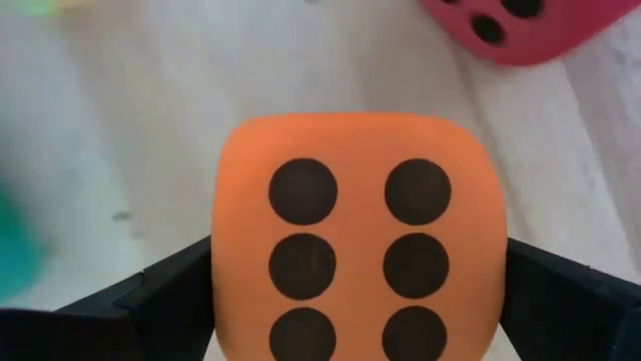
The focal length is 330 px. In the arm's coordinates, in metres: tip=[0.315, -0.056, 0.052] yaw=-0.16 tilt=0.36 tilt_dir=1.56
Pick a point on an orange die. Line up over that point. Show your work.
Orange die: pixel (351, 236)
Spot straight below the gripper: (353, 240)
Error right in the picture ≈ -0.001 m
Error up in the picture ≈ 0.006 m
Picture right, in the arm's axes = (cos(yaw), sin(yaw)) = (cos(-0.16), sin(-0.16)) = (0.987, -0.159)
Picture up, in the arm's axes = (-sin(yaw), cos(yaw)) = (0.159, 0.987)
Move = error right × picture right + error up × picture up = -0.001 × (0.987, -0.159) + 0.006 × (0.159, 0.987) = (0.000, 0.006) m
New position = tip + move = (0.315, -0.056) + (0.000, 0.006) = (0.315, -0.050) m
Distance to move = √(0.000² + 0.006²) = 0.006 m
Lined up already (within 0.02 m)? 0.006 < 0.02, so yes
